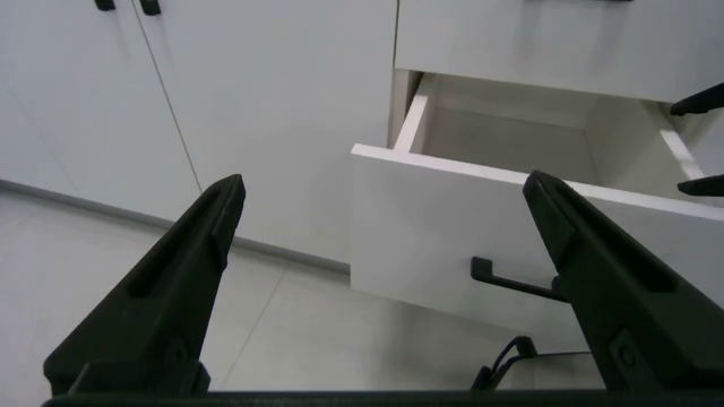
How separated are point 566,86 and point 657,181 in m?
0.16

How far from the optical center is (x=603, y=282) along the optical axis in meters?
0.09

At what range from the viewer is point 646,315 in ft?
0.25

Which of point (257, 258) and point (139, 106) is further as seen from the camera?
point (257, 258)

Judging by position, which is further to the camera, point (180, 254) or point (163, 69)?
point (163, 69)

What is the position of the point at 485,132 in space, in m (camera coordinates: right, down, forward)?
(0.233, -0.140, 0.684)

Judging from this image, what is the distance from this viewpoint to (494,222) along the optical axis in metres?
0.34

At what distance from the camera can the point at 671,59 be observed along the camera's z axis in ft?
1.31

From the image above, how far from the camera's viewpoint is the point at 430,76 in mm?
524

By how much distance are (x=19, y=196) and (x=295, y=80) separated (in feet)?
3.15

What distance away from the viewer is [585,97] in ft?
2.13

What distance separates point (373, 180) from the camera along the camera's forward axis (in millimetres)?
355

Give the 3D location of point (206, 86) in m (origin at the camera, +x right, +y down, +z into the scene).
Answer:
(-0.244, -0.193, 0.583)

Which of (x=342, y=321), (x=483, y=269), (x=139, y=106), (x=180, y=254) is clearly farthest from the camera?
(x=342, y=321)

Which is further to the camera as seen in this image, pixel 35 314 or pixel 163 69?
pixel 35 314

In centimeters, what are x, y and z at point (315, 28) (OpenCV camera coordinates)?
(-5.9, -23.5, 48.1)

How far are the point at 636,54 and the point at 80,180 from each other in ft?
3.40

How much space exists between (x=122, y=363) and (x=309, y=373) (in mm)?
708

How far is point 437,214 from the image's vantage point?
14.15 inches

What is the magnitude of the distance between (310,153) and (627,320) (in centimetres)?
55.8

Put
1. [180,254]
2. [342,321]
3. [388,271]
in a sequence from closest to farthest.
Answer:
1. [180,254]
2. [388,271]
3. [342,321]

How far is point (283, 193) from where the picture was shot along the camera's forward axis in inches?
26.91

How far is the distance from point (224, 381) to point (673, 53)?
838 mm
